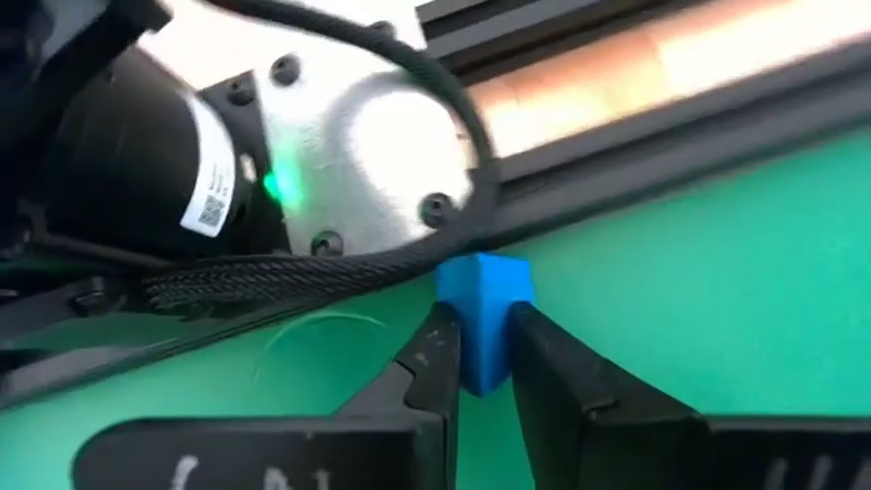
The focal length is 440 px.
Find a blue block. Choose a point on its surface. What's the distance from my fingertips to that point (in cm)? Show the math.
Where the fingertips would meet: pixel (480, 326), depth ≈ 11.0 cm
Blue block: pixel (482, 279), depth ≈ 9.6 cm
Ahead = object depth - fingertip depth = 9.6 - 11.0 = -1.4 cm
Right of the fingertips ≈ -0.1 cm
Down from the fingertips ≈ -1.2 cm
Total distance = sqrt(ahead^2 + right^2 + down^2) = sqrt((-1.4)^2 + (-0.1)^2 + (-1.2)^2) = 1.8 cm
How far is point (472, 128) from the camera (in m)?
0.100
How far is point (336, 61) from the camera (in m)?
0.107
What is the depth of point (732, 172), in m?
0.108
